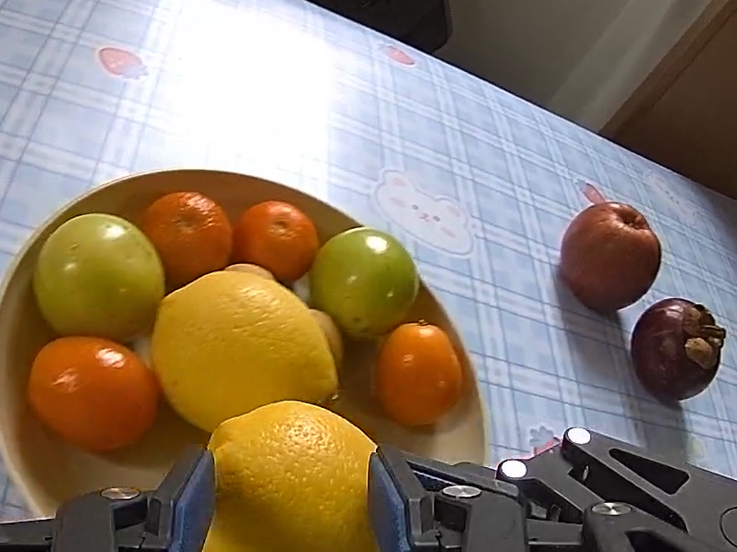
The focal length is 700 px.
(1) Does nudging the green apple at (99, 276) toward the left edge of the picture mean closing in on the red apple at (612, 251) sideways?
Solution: no
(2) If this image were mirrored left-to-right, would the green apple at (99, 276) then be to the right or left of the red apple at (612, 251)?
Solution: right
